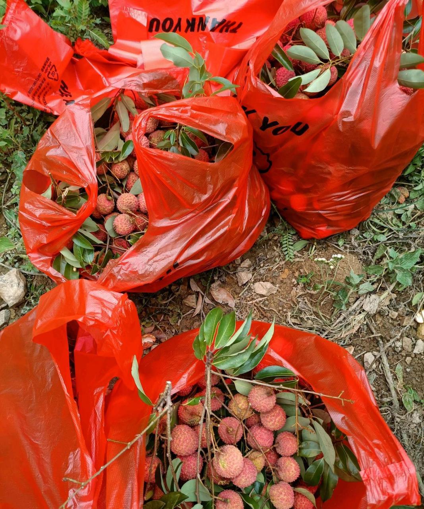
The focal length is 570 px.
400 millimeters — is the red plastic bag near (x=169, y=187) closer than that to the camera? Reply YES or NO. NO
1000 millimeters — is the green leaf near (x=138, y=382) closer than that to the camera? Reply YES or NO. YES
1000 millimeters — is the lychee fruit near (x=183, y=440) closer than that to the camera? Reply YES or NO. YES
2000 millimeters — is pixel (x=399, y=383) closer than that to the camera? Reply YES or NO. YES
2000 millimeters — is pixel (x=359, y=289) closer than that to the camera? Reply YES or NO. YES
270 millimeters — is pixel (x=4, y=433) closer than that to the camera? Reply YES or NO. NO
